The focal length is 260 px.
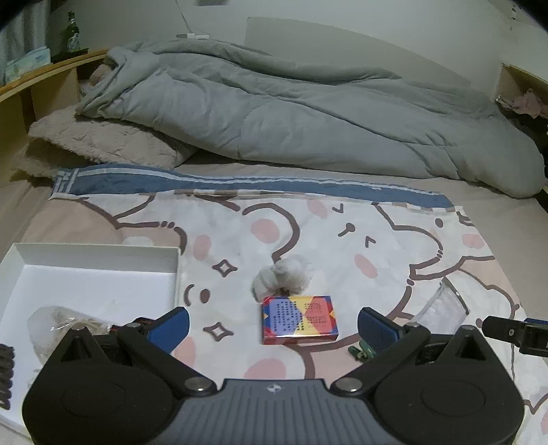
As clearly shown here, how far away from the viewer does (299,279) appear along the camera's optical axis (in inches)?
12.87

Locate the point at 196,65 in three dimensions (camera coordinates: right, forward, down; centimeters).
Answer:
(-21.8, 56.3, -52.3)

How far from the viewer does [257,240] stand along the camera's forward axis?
0.402 m

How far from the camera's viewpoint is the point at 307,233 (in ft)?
1.365

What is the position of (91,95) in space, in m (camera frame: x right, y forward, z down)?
(-0.392, 0.368, -0.332)

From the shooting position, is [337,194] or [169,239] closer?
[169,239]

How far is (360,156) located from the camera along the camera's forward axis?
60.5 centimetres

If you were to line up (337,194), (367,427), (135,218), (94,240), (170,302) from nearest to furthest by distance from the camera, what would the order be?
(367,427), (170,302), (94,240), (135,218), (337,194)

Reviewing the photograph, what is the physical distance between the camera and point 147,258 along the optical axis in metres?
0.335

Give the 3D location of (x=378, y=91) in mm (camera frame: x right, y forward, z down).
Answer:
(390, 757, -588)

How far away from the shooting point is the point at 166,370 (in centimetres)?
6.6

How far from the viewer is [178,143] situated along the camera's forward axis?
1.839ft

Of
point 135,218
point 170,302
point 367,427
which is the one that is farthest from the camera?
point 135,218

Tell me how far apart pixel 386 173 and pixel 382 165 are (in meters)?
0.029

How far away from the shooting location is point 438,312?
0.316 meters

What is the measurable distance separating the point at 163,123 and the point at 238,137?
7.13 inches

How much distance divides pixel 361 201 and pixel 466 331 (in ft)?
1.397

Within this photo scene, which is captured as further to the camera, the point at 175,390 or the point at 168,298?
the point at 168,298

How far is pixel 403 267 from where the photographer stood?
1.308 ft

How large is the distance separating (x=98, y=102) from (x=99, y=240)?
1.011 ft

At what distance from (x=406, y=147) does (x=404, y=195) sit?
0.194m

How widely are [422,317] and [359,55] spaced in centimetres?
107.4

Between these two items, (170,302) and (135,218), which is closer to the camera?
(170,302)
